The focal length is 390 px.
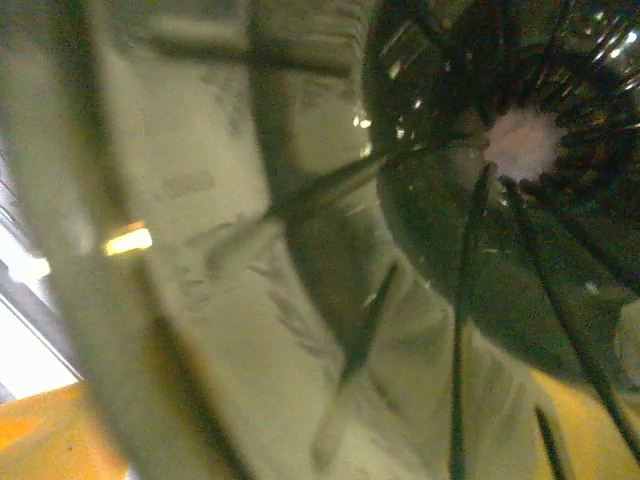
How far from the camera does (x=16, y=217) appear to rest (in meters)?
0.108

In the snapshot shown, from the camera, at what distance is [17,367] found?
0.376 ft

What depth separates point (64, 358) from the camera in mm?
113

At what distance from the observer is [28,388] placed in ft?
0.378

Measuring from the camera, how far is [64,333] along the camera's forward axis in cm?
11.2

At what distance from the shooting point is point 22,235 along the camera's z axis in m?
0.109

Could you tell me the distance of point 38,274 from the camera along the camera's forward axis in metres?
0.110

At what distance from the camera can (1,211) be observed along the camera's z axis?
0.109m
